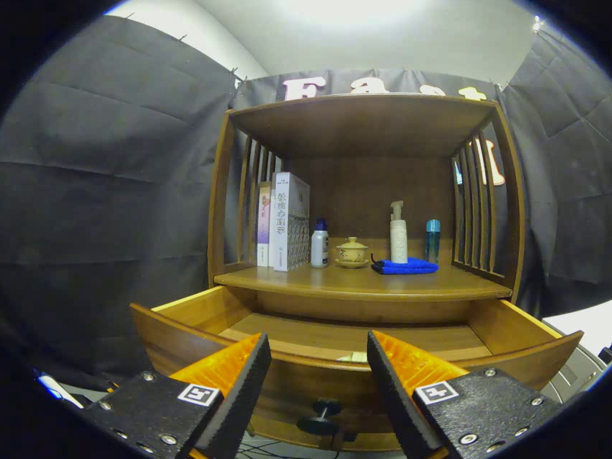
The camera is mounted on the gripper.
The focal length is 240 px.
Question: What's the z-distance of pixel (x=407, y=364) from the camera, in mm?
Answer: 90 millimeters

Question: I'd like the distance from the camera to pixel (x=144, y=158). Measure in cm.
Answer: 76.1 centimeters

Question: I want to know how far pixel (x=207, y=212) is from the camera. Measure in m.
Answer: 1.056 meters

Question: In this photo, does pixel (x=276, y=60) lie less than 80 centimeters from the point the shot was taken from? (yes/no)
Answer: no

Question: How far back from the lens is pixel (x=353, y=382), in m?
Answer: 0.150 meters

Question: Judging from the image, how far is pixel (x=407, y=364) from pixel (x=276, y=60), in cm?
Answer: 294.1 centimeters

